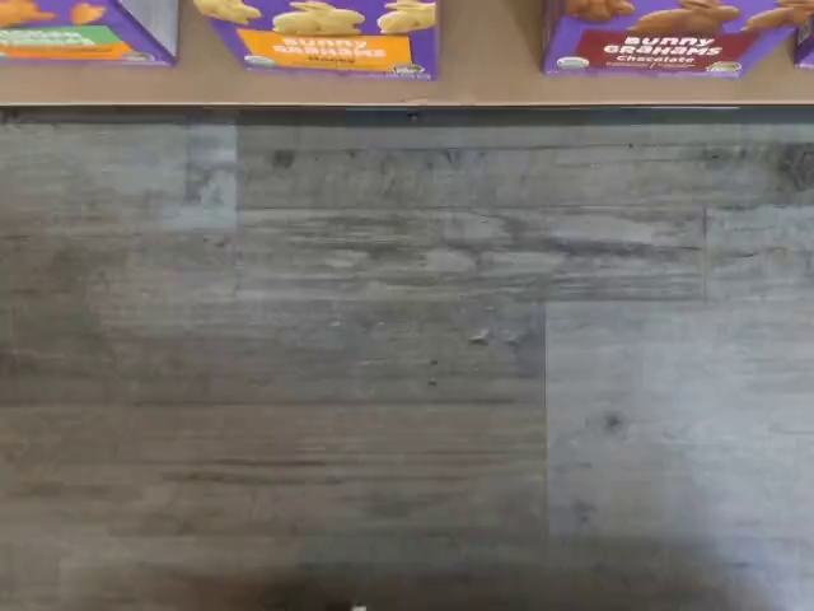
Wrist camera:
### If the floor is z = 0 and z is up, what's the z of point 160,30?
0.105m.

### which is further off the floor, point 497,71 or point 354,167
Point 497,71.

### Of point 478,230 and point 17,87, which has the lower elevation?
Point 478,230.

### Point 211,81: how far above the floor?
0.069m.

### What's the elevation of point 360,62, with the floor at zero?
0.109m.

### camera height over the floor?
0.613m.

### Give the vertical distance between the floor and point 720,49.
0.128m.

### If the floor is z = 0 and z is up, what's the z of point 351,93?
0.068m.

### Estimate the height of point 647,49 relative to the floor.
0.128m.

